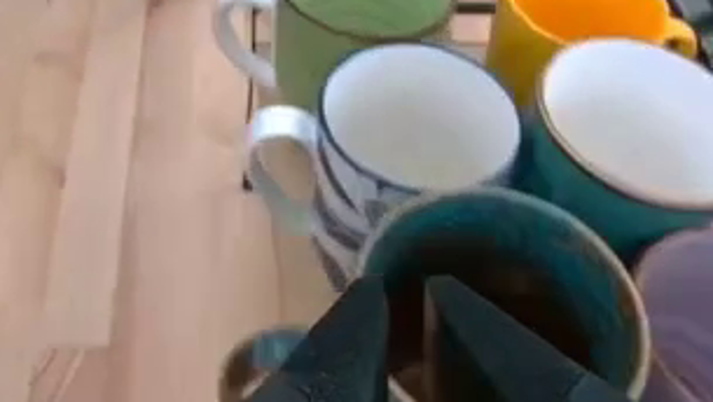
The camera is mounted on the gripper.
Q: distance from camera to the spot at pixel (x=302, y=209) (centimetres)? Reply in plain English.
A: Maybe 37.0 centimeters.
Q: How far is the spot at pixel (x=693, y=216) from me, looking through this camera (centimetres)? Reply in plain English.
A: It's about 29.5 centimeters away.
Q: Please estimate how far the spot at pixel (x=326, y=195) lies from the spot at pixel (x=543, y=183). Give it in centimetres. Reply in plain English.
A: Roughly 9.0 centimeters in a straight line.
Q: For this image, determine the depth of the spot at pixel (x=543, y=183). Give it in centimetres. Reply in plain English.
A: Depth: 31.0 centimeters.
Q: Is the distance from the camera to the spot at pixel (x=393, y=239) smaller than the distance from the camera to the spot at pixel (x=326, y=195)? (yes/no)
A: Yes.
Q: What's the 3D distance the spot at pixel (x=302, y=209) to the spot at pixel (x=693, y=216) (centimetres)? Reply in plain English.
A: ~17.4 centimeters
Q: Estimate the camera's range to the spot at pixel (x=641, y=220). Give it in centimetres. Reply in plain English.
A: It's about 29.6 centimeters away.
